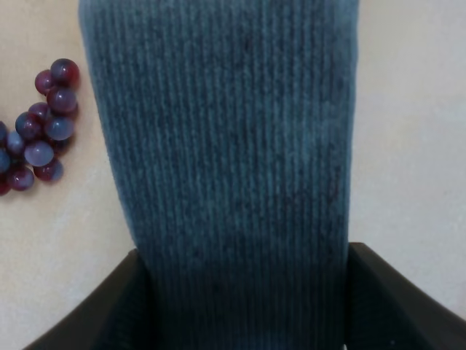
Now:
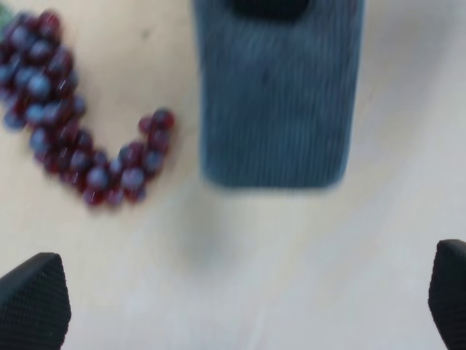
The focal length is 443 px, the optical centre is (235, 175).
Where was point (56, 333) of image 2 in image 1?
on the gripper
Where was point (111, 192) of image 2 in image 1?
[16, 175]
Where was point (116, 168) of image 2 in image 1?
[15, 146]
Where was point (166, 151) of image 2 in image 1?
[76, 114]
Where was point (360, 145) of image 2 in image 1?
hidden
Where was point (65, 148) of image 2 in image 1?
out of view
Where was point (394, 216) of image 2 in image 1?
[356, 159]
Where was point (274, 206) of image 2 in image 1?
hidden
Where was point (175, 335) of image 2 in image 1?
hidden
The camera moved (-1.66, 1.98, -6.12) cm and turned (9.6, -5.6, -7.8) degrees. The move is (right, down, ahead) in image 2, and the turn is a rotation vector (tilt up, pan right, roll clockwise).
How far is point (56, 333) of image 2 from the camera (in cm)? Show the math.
Same point in image 1: it moves with the camera, so can't triangulate
Depth ≈ 11.3 cm
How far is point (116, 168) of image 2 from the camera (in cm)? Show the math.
Same point in image 1: (15, 146)
Lens distortion: small
Without the rotation = (15, 146) rotated by (-9.6, 5.6, 7.8) degrees = (68, 194)
Disparity in x = 68 - 116 = -48 px
Pixels from centre = 68 - 235 = -167 px
Depth = (focal length × move right - pixels from centre × move ahead) / disparity = (443 × (-1.66) - (-167) × (-6.12)) / (-48) = (-735.38 - 1022.04) / (-48) = -1757.42 / (-48) = 36.6 cm
